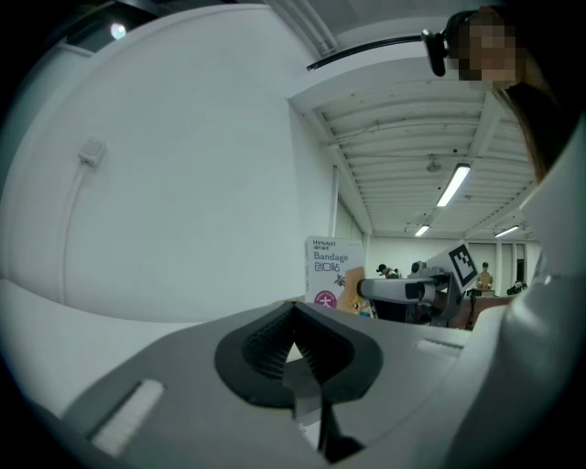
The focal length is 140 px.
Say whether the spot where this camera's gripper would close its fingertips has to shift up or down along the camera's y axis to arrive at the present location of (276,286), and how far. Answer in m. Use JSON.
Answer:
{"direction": "down", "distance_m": 0.314}

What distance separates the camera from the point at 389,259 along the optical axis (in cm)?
419.3

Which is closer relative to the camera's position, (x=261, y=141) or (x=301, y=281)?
(x=261, y=141)

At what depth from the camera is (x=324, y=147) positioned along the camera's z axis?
4.841 feet

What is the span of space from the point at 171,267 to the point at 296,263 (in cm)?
86.0

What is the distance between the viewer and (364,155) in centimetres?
173.9

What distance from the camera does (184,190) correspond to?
18.38 inches

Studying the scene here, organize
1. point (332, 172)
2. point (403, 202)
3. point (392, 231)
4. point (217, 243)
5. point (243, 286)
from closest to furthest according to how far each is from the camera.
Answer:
point (217, 243)
point (243, 286)
point (332, 172)
point (403, 202)
point (392, 231)

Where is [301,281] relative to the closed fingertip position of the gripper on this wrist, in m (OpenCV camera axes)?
(0.072, 0.376, 1.080)

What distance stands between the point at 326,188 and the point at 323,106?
953mm

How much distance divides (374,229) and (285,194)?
4.946m

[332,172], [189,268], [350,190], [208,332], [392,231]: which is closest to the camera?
[208,332]

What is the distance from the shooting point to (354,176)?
2.270 metres

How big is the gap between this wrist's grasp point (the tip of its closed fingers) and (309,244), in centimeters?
8.2

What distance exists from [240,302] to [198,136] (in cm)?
85.7

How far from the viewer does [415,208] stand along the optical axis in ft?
8.936

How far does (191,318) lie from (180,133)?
0.804 meters

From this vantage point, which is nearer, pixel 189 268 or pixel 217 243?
pixel 189 268

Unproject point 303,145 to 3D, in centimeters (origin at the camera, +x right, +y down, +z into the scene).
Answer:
(10.4, -84.8, 118.9)

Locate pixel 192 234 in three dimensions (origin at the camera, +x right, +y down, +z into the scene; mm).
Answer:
(-417, 6, 504)

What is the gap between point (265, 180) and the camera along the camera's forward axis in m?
0.825

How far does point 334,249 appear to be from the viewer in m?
0.183

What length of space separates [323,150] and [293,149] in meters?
0.707

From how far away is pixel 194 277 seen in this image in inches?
19.84

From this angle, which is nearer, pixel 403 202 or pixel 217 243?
pixel 217 243

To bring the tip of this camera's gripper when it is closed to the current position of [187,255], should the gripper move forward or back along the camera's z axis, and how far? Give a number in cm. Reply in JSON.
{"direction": "forward", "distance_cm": 37.5}

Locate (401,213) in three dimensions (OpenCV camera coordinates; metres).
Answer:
(2.985, -0.541, 3.202)
